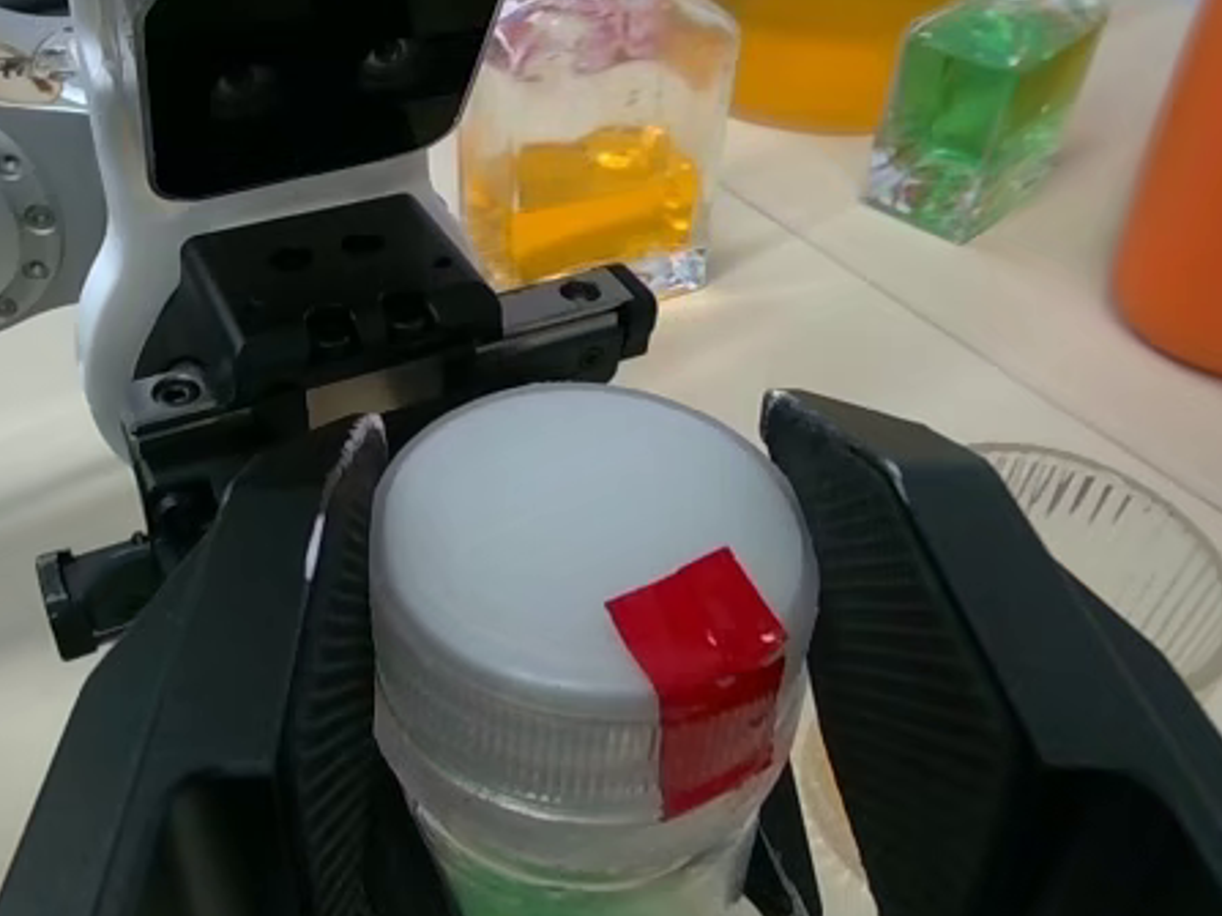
**Question:** If the small bottle at (x=993, y=66) were knocked directly away from the white cap at (x=548, y=501), would it slide toward the right or left edge of the picture?
**Answer:** right

**Question:** If a tracker's offset is estimated x minus true x (rightward positive), and it put the estimate on the small bottle at (x=993, y=66) when the truth was the white cap at (x=548, y=501), is the offset positive or negative?
**Answer:** positive

